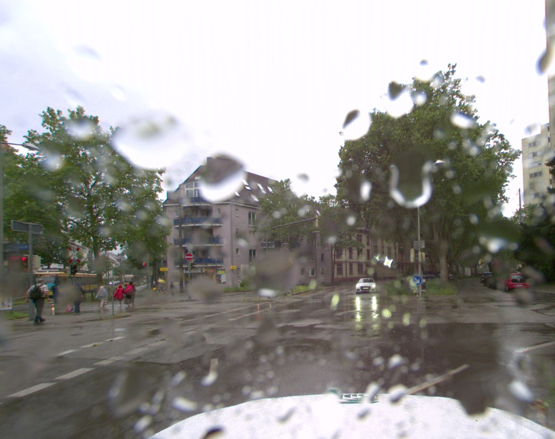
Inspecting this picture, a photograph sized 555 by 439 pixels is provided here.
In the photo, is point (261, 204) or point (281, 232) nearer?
point (281, 232)

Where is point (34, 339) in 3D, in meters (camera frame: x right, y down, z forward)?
(-6.09, 3.13, 9.65)

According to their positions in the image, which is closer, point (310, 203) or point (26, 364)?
point (26, 364)

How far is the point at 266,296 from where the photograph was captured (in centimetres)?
2693

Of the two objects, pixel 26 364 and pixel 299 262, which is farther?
pixel 299 262

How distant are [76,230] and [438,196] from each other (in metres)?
32.8

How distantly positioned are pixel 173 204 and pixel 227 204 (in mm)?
7424

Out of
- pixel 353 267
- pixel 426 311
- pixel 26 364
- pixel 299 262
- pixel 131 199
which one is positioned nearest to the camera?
pixel 26 364

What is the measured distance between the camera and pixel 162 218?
34.1m

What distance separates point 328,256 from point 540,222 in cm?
3924

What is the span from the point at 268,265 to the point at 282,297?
2318 mm

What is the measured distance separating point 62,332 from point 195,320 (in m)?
17.7

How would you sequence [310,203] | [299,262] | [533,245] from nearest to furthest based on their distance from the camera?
1. [533,245]
2. [310,203]
3. [299,262]

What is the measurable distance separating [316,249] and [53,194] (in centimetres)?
3832

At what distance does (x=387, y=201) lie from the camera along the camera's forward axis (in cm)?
2919

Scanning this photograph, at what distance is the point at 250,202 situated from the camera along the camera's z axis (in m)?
51.1

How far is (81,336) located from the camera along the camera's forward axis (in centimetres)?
967

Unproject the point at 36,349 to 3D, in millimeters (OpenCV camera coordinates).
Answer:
(-5175, 2890, 8228)

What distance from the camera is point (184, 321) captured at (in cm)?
2787

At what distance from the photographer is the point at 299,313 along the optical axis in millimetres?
21751

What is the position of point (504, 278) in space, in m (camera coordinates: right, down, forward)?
(19.52, 4.76, 24.79)

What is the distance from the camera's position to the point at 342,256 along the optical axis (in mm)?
66612

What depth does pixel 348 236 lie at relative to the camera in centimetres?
5778
